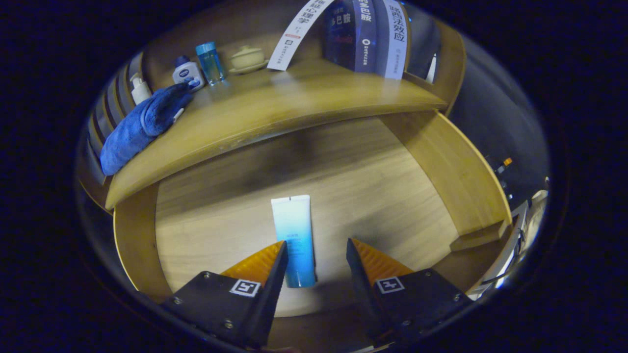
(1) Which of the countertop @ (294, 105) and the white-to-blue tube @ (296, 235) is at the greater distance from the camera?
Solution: white-to-blue tube
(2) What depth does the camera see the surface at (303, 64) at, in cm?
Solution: 22.8
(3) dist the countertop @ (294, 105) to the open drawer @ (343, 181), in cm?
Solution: 13.4
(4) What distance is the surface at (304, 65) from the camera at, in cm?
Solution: 21.9
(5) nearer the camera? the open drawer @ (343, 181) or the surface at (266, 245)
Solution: surface at (266, 245)
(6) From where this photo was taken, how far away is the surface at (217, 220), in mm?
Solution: 193
